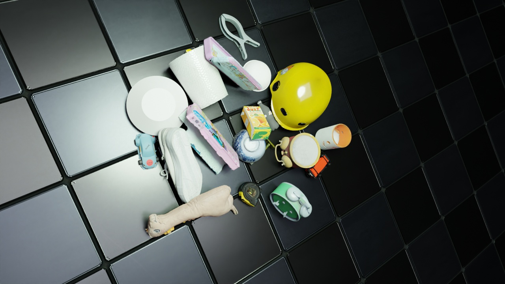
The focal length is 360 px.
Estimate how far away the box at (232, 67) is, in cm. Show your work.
Edges: (204, 39), (258, 90)
Physical span ~ 22.5 cm
Apparent span = sqrt((258 - 204)**2 + (90 - 39)**2) = 74 px
Distance from the camera = focal length * physical span / apparent span = 360 * 22.5 / 74 = 109.5 cm
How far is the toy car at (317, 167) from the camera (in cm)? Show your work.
Edges: (308, 176), (328, 157)
Physical span ~ 9.7 cm
Apparent span = sqrt((328 - 308)**2 + (176 - 157)**2) = 28 px
Distance from the camera = focal length * physical span / apparent span = 360 * 9.7 / 28 = 124.7 cm
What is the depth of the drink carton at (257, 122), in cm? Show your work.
Edges: (248, 106), (263, 139)
Physical span ~ 11.7 cm
Apparent span = sqrt((263 - 248)**2 + (139 - 106)**2) = 36 px
Distance from the camera = focal length * physical span / apparent span = 360 * 11.7 / 36 = 117.0 cm
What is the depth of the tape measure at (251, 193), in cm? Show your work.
Edges: (249, 182), (249, 206)
Physical span ~ 7.7 cm
Apparent span = 206 - 182 = 24 px
Distance from the camera = focal length * physical span / apparent span = 360 * 7.7 / 24 = 115.5 cm
